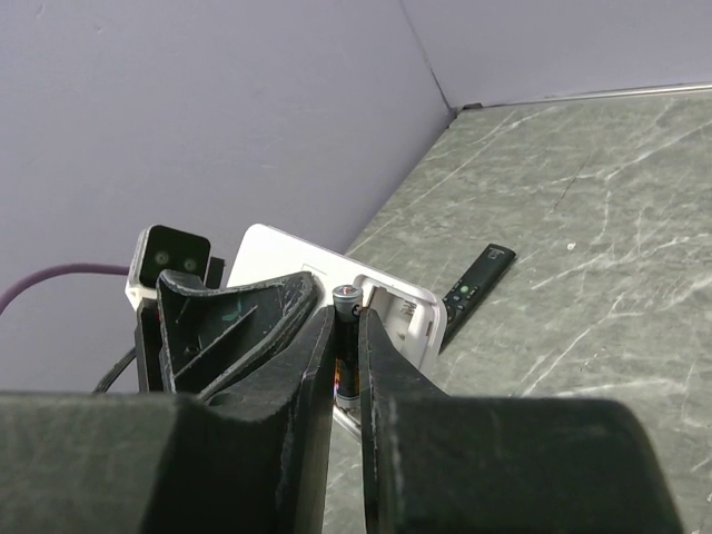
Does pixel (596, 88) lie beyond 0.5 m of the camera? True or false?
True.
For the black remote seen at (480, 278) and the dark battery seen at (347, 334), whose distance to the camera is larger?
The black remote.
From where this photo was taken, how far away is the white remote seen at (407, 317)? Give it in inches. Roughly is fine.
6 in.
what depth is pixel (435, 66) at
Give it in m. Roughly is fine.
0.81 m.
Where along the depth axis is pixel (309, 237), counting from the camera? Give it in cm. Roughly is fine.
70 cm.
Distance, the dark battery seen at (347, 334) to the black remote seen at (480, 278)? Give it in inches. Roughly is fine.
15 in.
